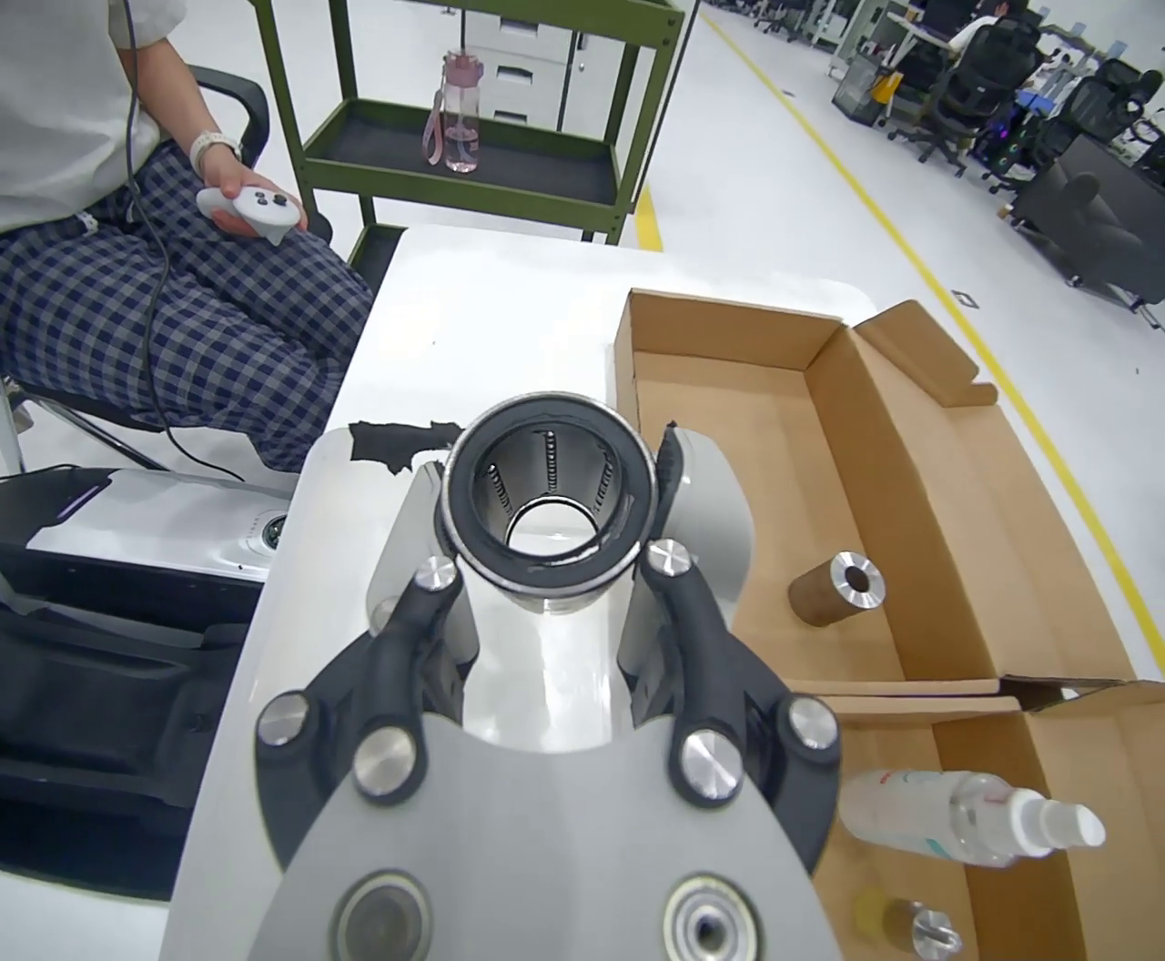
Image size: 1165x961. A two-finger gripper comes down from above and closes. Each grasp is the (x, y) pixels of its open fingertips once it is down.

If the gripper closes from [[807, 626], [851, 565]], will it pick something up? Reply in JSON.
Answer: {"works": true}

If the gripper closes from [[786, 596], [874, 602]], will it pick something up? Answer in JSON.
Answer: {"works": true}

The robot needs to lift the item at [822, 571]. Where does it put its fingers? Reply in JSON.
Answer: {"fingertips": [[806, 552], [853, 633]]}

